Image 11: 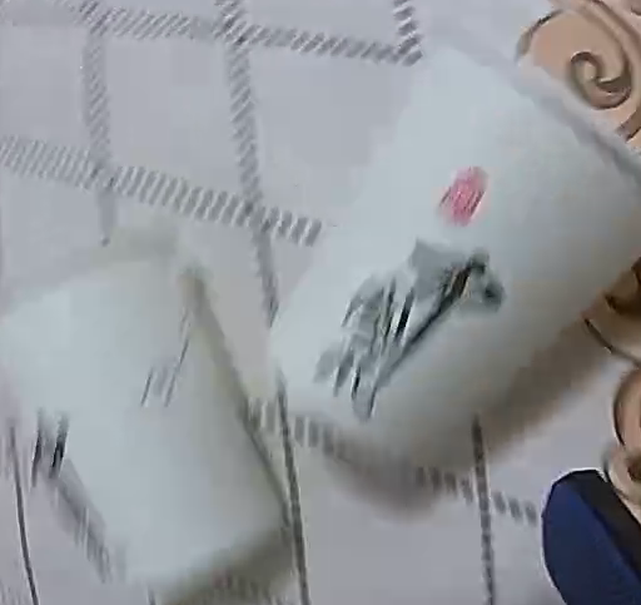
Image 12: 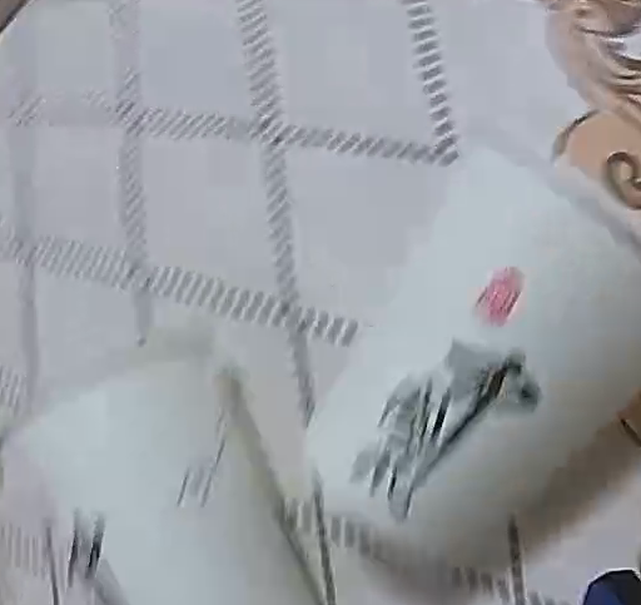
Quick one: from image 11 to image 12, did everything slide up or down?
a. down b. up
a. down
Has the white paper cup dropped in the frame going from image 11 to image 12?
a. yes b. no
a. yes
